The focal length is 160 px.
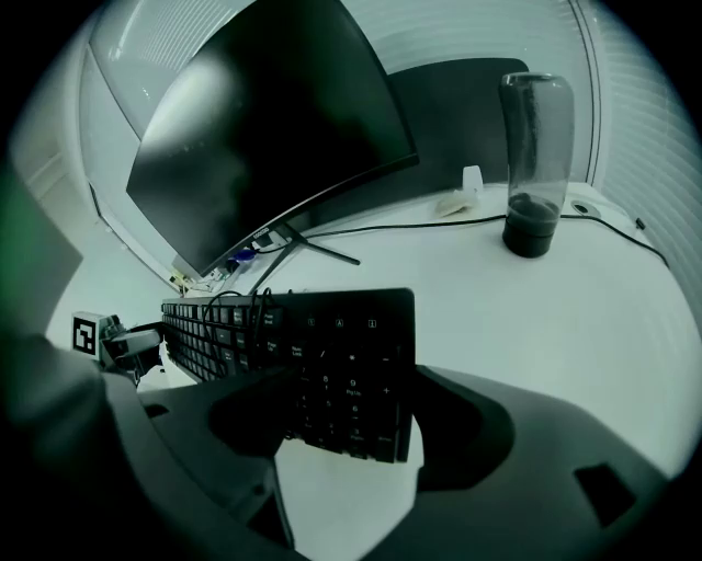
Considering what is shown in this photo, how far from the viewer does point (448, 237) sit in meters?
0.226

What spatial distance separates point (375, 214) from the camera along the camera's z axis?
352 millimetres

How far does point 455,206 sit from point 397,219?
10.9cm

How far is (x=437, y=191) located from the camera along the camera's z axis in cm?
29.3

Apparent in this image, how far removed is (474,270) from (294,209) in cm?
28.5

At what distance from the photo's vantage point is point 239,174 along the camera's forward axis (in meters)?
0.214

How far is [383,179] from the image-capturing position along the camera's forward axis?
0.297 metres

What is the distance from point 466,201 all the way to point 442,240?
0.341ft

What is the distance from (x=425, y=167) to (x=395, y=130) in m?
0.119

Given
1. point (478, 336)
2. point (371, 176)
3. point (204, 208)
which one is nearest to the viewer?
point (478, 336)

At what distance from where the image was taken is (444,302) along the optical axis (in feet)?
0.581

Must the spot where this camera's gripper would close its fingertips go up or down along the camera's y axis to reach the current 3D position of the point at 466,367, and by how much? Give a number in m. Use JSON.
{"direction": "down", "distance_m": 0.028}

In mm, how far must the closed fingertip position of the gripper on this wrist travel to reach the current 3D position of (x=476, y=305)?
154

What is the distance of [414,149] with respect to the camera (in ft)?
0.614

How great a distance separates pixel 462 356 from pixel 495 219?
21.3 centimetres

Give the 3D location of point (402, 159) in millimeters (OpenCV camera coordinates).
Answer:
(69, -175, 198)

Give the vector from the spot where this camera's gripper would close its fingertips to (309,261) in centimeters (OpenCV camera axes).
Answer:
(-8.7, -10.0, 24.7)

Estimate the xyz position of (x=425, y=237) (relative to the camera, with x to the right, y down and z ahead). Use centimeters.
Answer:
(11.4, -7.3, 24.7)

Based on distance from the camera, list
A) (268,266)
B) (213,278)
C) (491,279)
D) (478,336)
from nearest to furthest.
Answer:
(478,336), (491,279), (268,266), (213,278)

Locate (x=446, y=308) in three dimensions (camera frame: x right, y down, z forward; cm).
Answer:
(10.6, 2.9, 17.2)

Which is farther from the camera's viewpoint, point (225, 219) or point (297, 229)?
point (297, 229)

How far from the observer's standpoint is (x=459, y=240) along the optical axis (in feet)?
0.699

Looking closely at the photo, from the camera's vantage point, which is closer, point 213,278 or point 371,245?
point 371,245

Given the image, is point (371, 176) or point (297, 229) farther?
point (297, 229)

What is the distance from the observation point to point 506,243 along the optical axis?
171 millimetres

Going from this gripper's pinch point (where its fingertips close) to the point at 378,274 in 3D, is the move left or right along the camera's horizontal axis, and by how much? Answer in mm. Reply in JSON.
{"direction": "right", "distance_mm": 45}

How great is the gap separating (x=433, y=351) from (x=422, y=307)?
2.07 inches
